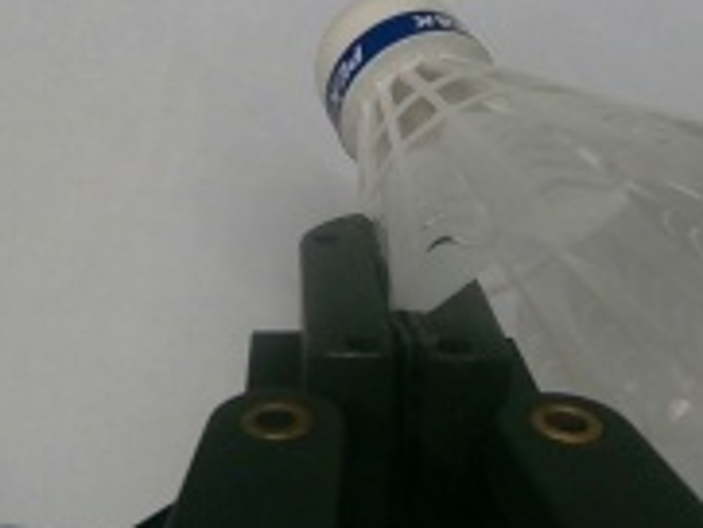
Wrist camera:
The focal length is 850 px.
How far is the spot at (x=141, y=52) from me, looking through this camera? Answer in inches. 8.1 in.
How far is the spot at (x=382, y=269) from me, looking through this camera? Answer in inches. 4.1 in.
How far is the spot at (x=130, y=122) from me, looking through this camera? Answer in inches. 7.8 in.
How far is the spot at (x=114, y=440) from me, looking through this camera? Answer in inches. 6.5 in.
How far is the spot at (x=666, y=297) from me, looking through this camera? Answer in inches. 4.9 in.
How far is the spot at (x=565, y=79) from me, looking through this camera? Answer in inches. 7.2 in.
